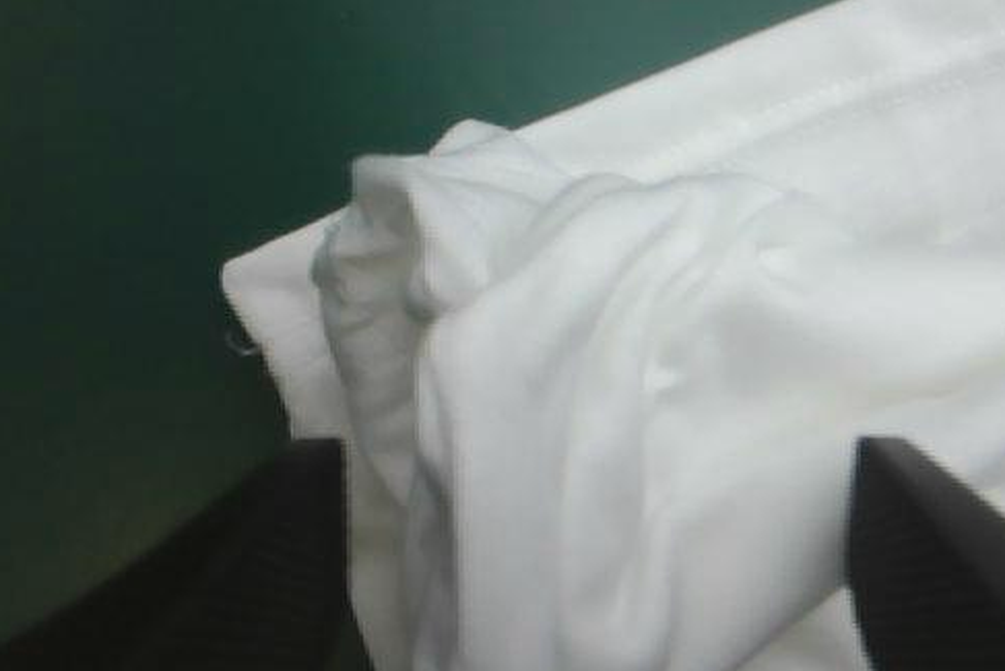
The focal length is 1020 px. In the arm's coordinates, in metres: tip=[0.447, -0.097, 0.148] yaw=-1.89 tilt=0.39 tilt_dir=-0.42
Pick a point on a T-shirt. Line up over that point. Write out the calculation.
T-shirt: at (937, 211)
Spot straight below the gripper: (590, 421)
Error right in the picture ≈ 0.066 m
Error up in the picture ≈ 0.037 m
Picture right, in the arm's axes = (cos(yaw), sin(yaw)) = (cos(-1.89), sin(-1.89)) = (-0.314, -0.949)
Picture up, in the arm's axes = (-sin(yaw), cos(yaw)) = (0.949, -0.314)
Move = error right · picture right + error up · picture up = 0.066 · (-0.314, -0.949) + 0.037 · (0.949, -0.314) = (0.014, -0.074) m
New position = tip + move = (0.447, -0.097) + (0.014, -0.074) = (0.461, -0.171) m
Distance to move = √(0.014² + (-0.074)²) = 0.075 m
Lined up before the move (within 0.02 m)? 0.075 ≥ 0.02, so no
